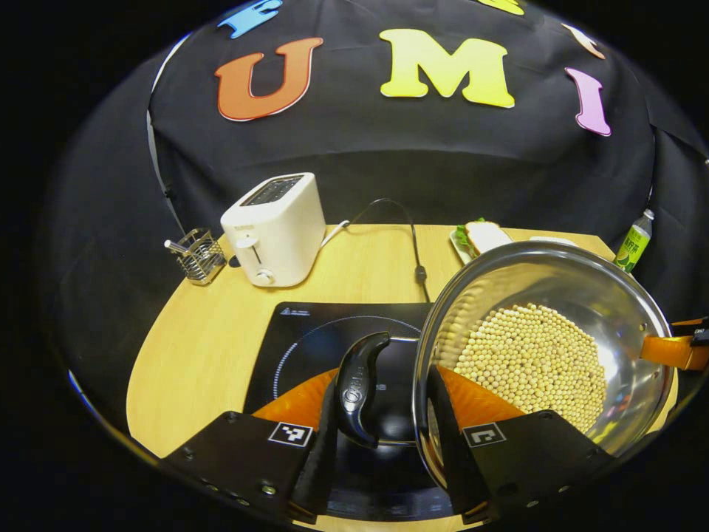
Input: For this image, determine the depth of the steel pot at (552, 347). I need it in m. Use a full sentence.
Output: The camera's distance to the steel pot at (552, 347) comes out to 0.153 m.
Input: How far is the white toaster at (275, 229) from where the picture was taken, in m? Use a full sentence.
Output: In this image, the depth of the white toaster at (275, 229) is roughly 0.347 m.
Input: What depth does the camera see point (523, 372) at, in m? Use a full sentence.
Output: Seen from the camera, point (523, 372) lies at a depth of 0.144 m.
Input: How far is the black induction cooktop at (309, 340) from the white toaster at (275, 229), in m? Use a full sentence.
Output: In the real scene, the black induction cooktop at (309, 340) and the white toaster at (275, 229) are separated by 0.191 m, point to point.
